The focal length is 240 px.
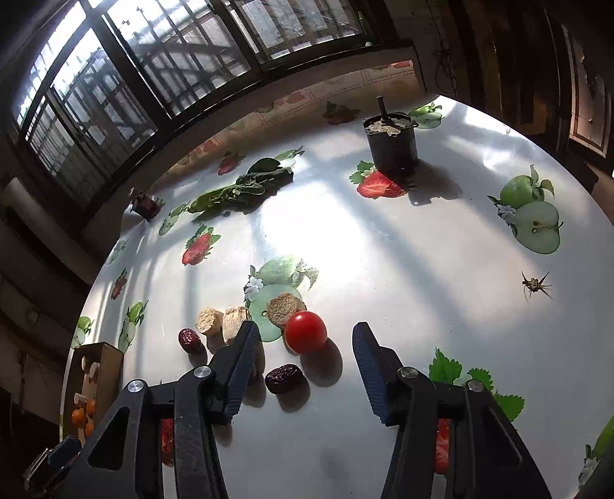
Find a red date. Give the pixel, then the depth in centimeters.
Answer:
(285, 379), 14.8 centimeters

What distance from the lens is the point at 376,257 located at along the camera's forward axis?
0.19m

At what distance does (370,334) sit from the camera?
104 millimetres

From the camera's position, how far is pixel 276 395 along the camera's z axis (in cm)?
15.6

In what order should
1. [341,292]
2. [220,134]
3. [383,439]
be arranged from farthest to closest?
[220,134]
[341,292]
[383,439]

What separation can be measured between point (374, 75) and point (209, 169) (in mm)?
441

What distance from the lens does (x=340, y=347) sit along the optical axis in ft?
0.53

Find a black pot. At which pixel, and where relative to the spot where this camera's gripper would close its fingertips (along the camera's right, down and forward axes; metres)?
[392,144], offset (0.095, -0.166, 0.087)

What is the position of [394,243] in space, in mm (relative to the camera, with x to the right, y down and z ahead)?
(80, -19, 195)

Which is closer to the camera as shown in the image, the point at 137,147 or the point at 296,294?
the point at 296,294

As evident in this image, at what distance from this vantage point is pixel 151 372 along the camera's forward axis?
0.21m

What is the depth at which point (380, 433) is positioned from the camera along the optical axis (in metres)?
0.11

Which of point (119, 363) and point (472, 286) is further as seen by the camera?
point (119, 363)

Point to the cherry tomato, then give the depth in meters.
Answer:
(306, 332), 0.150 meters

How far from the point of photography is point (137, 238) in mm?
499

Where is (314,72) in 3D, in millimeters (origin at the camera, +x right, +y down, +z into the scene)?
(52, -875, 805)

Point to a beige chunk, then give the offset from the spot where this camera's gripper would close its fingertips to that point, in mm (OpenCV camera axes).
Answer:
(235,316), offset (-57, 6, 55)

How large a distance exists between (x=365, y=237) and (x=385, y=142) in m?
0.11

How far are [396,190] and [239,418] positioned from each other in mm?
264

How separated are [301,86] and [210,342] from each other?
111.2 cm

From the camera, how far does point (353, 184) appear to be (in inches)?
10.44
